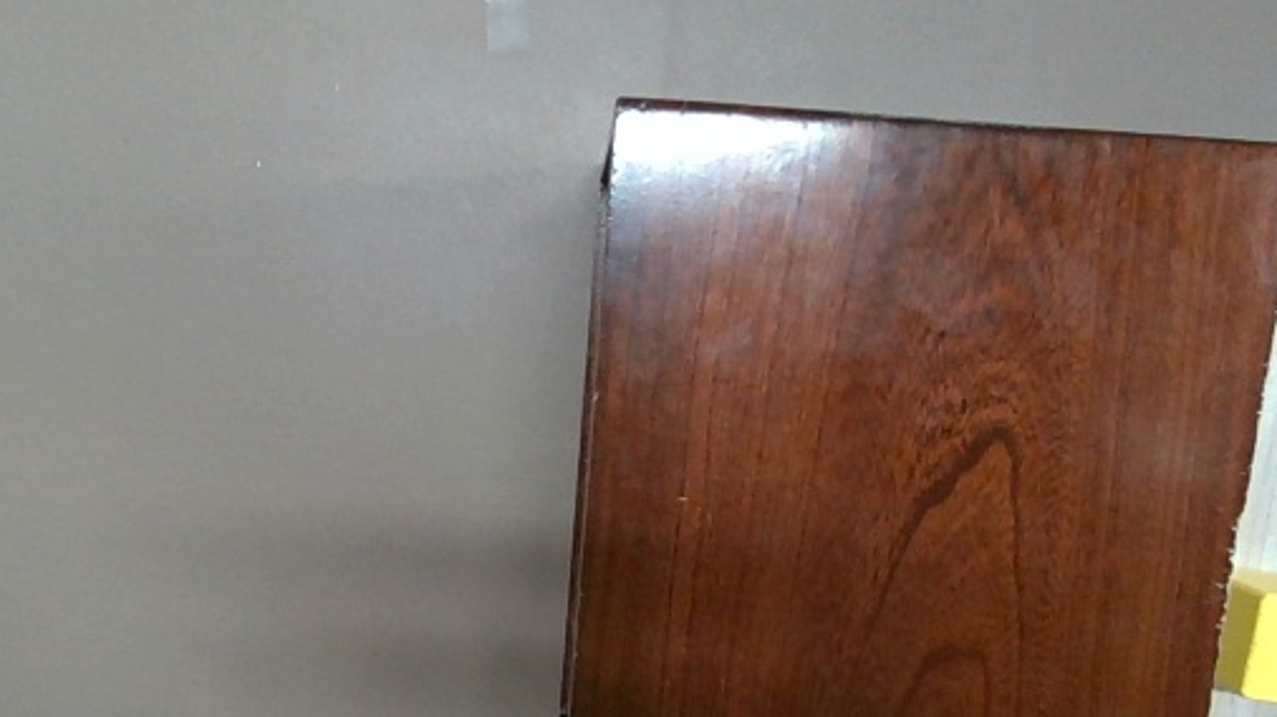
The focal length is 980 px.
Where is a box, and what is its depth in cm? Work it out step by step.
Location: (899, 518)
Endpoints: (576, 514), (1228, 564)
Span in the image = sqrt((1228 - 576)**2 + (564 - 514)**2) = 654 px
True span ~ 25.6 cm
Depth = focal length * true span / span in the image = 980 * 25.6 / 654 = 38.4 cm
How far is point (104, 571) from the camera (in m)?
0.613
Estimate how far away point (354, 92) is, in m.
0.569
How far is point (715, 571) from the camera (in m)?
0.385
